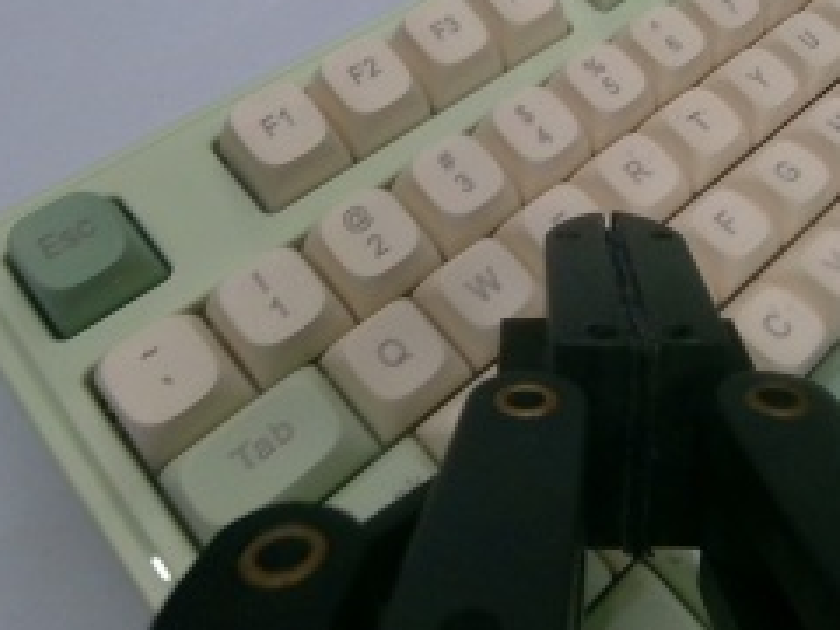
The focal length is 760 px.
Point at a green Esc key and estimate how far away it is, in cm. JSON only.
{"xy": [82, 257], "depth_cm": 11.8}
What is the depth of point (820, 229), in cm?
14.5
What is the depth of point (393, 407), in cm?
11.7
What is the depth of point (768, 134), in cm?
15.8
